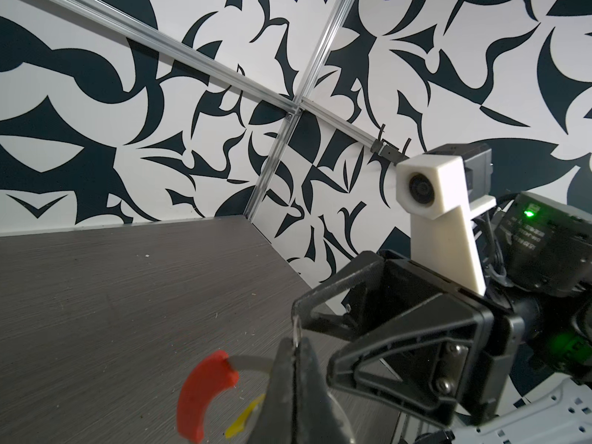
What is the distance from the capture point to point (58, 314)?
401 mm

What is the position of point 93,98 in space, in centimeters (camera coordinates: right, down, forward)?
(-38.8, -22.1, 46.0)

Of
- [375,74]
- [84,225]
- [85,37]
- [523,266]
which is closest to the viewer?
[523,266]

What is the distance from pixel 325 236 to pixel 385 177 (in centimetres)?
26.0

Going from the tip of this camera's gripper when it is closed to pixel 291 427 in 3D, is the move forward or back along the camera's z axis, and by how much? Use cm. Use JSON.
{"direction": "back", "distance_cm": 3.5}

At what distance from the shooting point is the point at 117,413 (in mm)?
345

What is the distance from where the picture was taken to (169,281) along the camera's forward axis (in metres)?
0.553

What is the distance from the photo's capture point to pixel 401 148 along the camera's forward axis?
2.225 ft

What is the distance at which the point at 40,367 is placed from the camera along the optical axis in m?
0.343

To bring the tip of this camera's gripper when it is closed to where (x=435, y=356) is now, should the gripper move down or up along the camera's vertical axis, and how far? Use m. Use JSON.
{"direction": "down", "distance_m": 0.022}

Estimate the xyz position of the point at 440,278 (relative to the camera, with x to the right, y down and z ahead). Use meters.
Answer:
(0.096, 0.034, 0.167)

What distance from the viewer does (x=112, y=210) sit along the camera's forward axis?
0.606m

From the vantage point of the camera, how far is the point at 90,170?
526mm

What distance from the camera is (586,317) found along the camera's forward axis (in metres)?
0.190

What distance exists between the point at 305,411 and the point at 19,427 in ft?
1.437

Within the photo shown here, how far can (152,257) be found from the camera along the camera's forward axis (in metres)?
0.585

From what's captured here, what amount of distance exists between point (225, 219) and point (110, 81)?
49.2 cm

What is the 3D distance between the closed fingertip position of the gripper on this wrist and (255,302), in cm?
56.3

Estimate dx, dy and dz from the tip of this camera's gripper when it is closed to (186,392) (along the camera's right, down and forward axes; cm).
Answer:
(-4.5, 2.1, 1.2)

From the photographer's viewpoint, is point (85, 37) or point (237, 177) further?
point (237, 177)

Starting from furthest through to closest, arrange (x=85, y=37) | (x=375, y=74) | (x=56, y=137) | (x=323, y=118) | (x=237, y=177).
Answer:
(x=237, y=177)
(x=323, y=118)
(x=375, y=74)
(x=56, y=137)
(x=85, y=37)

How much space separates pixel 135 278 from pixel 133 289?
0.030 meters

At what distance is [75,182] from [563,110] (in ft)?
3.368

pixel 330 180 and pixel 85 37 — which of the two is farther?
pixel 330 180

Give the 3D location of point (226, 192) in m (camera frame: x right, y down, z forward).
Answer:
(-0.243, -0.098, 0.861)

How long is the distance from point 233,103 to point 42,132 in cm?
40.7

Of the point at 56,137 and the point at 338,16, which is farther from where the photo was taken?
the point at 338,16
